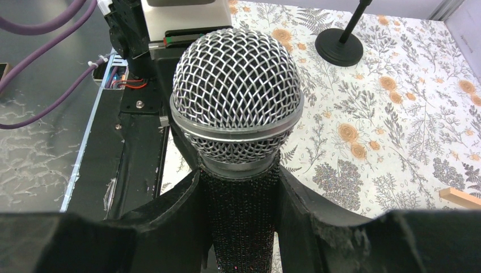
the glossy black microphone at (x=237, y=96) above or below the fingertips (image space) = Above.
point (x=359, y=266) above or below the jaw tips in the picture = Below.
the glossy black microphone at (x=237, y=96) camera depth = 7.9 cm.
